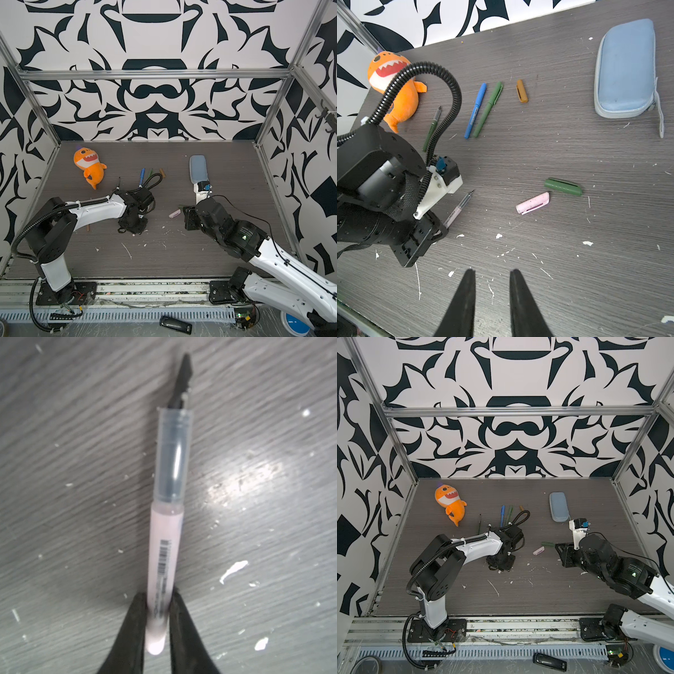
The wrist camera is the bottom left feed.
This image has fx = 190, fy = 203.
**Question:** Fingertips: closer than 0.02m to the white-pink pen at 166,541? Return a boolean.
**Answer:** False

